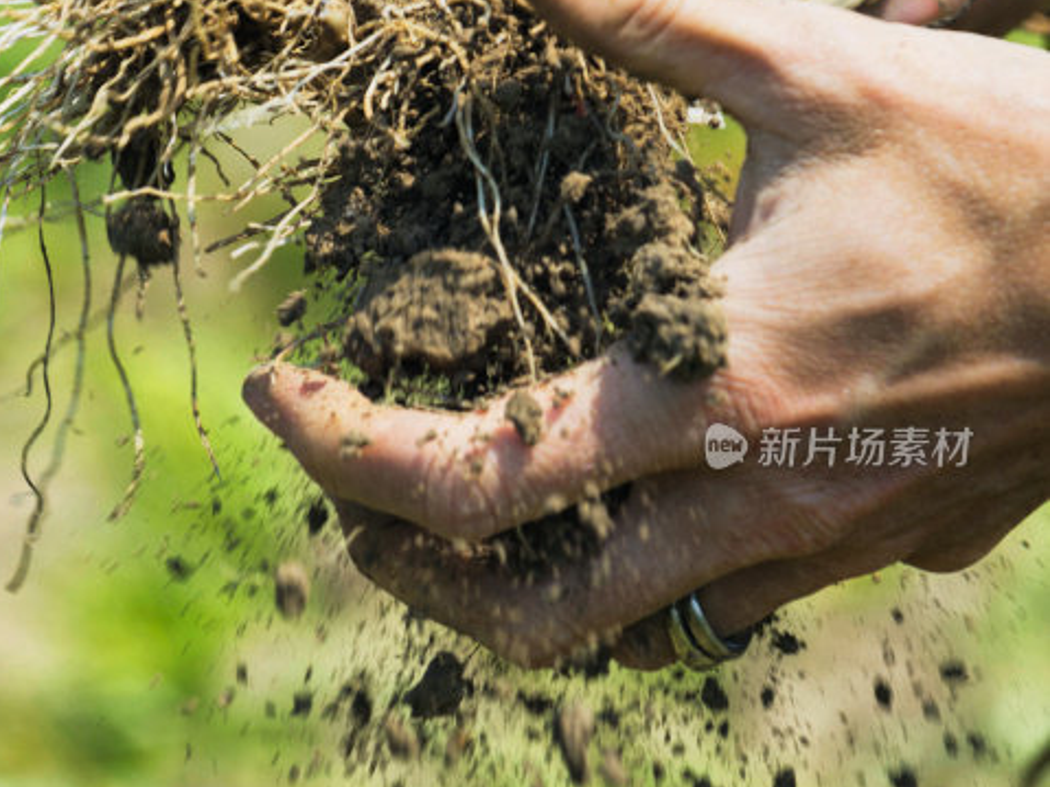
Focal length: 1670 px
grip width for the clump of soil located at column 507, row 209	3.0 inches.
